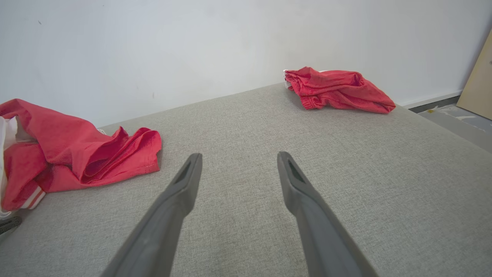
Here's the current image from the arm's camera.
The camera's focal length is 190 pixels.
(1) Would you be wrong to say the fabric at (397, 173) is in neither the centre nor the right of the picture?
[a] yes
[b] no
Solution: [a] yes
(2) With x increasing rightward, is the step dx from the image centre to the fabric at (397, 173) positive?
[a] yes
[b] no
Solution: [a] yes
